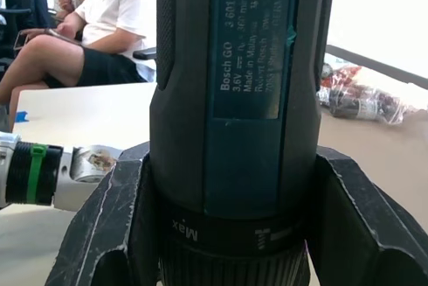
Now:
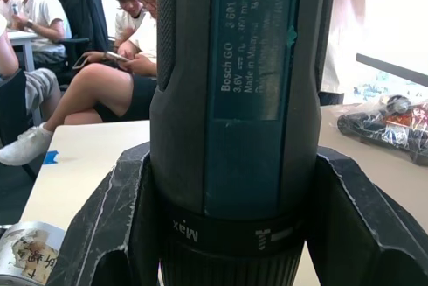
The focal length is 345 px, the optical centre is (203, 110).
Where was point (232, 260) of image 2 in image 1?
on the gripper
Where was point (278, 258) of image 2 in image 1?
on the gripper
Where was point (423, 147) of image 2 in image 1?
[339, 103]
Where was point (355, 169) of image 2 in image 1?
on the gripper
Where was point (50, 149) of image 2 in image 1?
[19, 111]
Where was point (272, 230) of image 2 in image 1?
on the gripper
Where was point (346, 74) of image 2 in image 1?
hidden
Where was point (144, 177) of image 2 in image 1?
on the gripper
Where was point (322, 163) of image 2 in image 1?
on the gripper
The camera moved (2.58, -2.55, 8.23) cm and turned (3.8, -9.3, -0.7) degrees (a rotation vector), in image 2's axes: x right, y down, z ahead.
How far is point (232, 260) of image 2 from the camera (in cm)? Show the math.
Match in image 1: it moves with the camera, so can't triangulate
Depth ≈ 7.2 cm
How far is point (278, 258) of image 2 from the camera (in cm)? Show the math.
Match in image 1: it moves with the camera, so can't triangulate
Depth ≈ 7.3 cm
